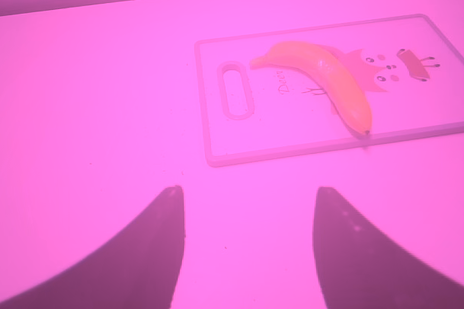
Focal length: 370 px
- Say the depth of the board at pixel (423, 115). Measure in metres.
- 0.460 m
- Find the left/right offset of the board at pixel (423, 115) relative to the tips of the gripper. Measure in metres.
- right: 0.218 m
